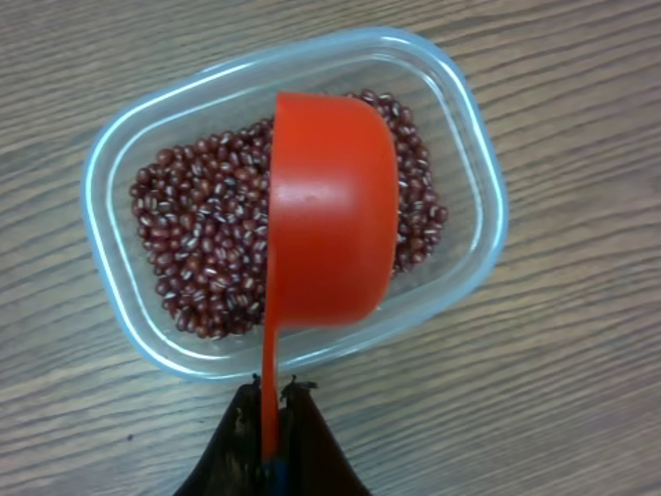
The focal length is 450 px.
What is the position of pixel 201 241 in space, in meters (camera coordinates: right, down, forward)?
(-0.058, -0.003, 0.195)

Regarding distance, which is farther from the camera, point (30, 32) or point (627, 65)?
point (627, 65)

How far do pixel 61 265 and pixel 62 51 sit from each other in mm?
116

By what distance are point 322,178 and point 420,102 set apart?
126mm

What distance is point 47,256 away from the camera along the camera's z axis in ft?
0.730

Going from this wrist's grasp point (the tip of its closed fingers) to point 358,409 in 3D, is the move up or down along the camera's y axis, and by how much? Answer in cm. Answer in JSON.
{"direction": "down", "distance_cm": 5.4}

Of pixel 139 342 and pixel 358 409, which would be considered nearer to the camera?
pixel 139 342

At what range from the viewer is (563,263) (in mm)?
267

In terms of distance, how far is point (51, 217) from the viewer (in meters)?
0.223

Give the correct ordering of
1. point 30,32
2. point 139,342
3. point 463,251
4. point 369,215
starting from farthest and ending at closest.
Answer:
1. point 30,32
2. point 463,251
3. point 139,342
4. point 369,215

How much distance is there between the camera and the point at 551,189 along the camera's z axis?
10.52 inches

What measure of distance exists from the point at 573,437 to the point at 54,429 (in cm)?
28.4

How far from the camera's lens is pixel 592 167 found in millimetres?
272

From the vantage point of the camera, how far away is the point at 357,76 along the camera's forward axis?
0.682 ft

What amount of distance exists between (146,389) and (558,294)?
23.4 cm

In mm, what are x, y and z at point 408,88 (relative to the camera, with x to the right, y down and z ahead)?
(34, -70, 201)

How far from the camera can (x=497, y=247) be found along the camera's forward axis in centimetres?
18.1

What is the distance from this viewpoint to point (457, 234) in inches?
8.01

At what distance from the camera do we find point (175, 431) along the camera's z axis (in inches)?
9.06

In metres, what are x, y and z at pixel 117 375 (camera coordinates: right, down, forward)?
(-0.113, 0.068, 0.226)

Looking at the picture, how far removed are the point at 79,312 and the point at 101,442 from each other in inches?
2.76

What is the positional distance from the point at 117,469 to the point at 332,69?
22.5 cm

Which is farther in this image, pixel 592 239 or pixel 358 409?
pixel 592 239

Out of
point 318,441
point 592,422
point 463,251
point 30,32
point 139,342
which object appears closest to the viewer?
point 318,441

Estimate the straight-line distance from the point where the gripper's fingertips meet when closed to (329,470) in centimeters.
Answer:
3.6

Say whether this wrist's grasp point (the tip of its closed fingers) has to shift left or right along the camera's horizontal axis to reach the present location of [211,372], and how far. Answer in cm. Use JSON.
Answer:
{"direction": "left", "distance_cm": 3.4}

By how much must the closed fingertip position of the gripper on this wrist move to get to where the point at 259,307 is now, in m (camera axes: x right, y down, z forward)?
(-0.023, -0.007, 0.107)
